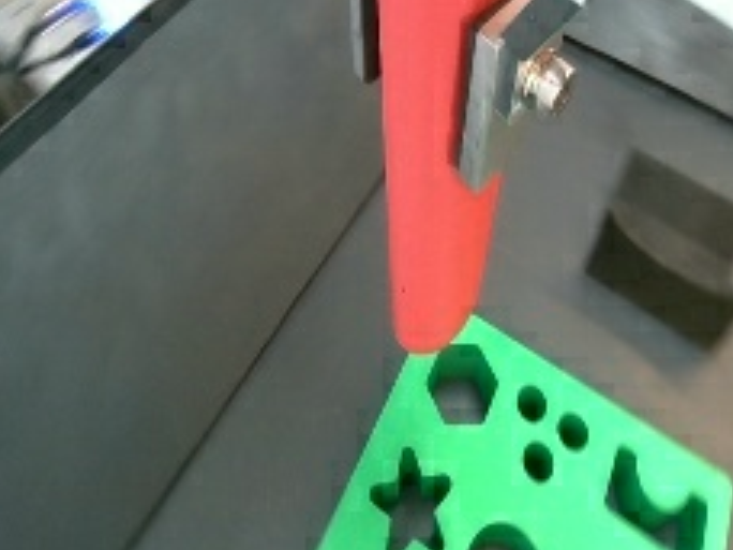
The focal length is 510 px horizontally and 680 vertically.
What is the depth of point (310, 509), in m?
0.388
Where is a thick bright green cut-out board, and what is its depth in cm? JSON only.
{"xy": [602, 513], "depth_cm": 33.5}
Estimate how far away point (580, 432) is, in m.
0.372
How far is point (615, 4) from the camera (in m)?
0.598
